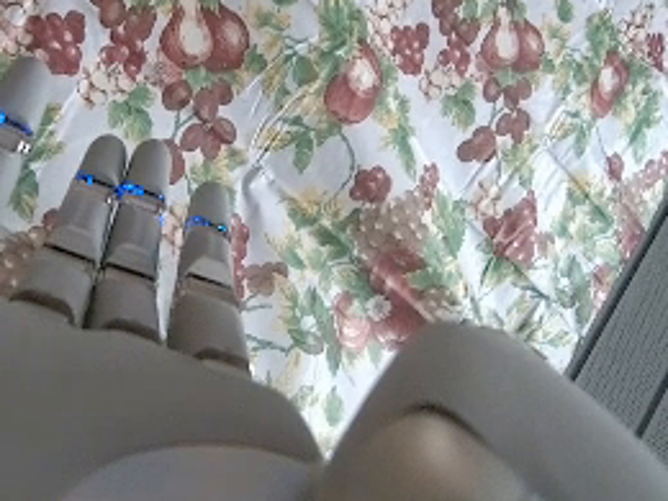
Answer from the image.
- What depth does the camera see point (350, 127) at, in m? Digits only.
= 0.619
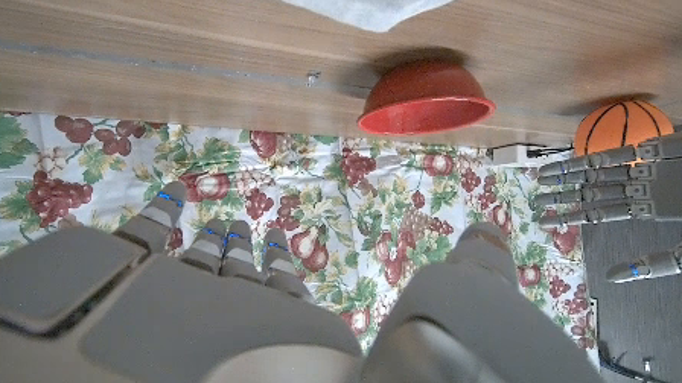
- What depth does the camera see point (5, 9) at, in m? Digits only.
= 0.249
